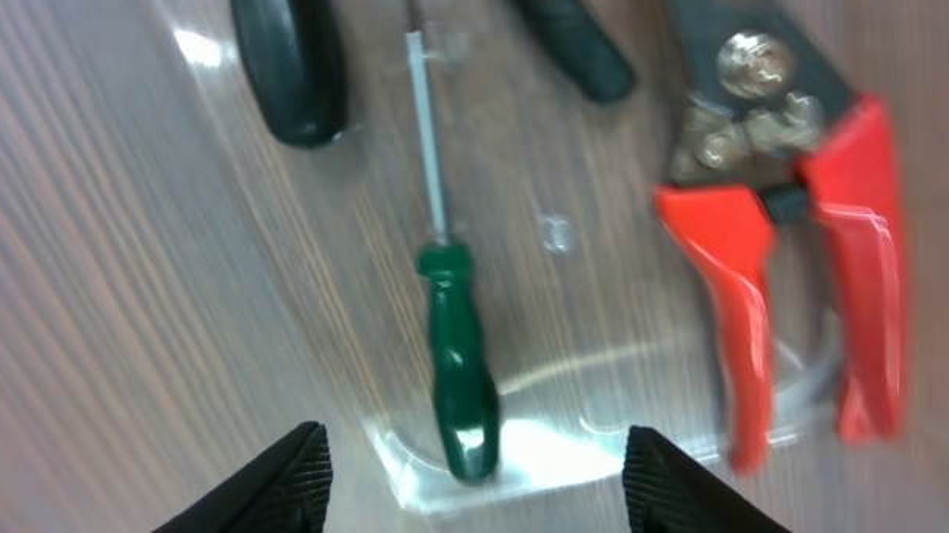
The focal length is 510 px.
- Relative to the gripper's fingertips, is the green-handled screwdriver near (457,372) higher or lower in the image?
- higher
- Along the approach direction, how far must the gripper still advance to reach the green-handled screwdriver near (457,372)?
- roughly 4.1 centimeters
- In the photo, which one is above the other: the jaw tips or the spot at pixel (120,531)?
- the jaw tips
